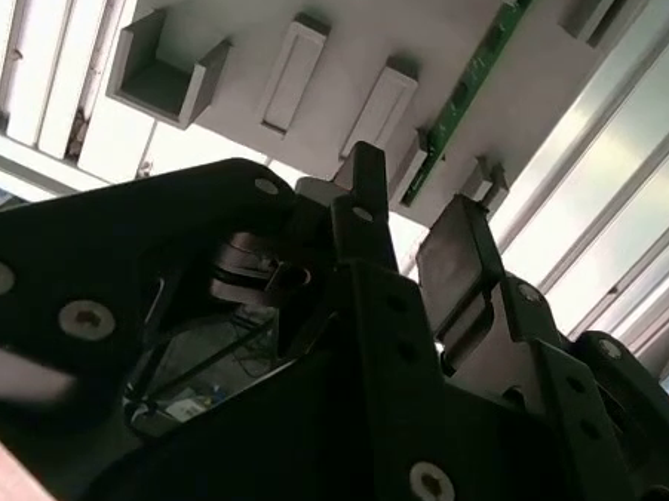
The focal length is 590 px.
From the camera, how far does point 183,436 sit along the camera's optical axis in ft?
0.223

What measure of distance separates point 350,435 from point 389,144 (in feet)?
0.788

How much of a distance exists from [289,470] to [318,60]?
0.236 metres

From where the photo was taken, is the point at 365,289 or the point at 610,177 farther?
the point at 610,177

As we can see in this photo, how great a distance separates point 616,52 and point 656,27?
2.0 centimetres

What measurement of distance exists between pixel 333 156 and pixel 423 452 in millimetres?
250

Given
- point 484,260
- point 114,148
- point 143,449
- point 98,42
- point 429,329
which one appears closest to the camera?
point 143,449

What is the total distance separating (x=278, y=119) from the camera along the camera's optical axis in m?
0.293

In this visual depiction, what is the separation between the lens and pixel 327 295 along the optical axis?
0.101m

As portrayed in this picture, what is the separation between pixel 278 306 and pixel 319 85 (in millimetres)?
198

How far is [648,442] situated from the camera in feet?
0.337

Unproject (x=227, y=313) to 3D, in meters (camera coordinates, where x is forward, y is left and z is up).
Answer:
(0.111, 0.020, -0.012)

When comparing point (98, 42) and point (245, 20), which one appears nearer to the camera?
point (245, 20)

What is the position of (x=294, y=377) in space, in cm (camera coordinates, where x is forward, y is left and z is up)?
(8.2, 0.5, -1.7)

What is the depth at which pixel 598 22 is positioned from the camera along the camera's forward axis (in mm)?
240

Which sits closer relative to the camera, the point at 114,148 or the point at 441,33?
the point at 441,33

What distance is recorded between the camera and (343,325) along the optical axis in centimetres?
9.0

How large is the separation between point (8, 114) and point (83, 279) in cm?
30.1

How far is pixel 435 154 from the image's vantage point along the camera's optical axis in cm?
28.1

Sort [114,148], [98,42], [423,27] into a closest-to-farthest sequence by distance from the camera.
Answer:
[423,27] → [98,42] → [114,148]

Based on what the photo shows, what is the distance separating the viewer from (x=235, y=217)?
104 mm

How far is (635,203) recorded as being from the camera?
314 millimetres

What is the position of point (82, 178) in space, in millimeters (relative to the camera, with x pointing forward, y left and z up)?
(344, 144, 41)
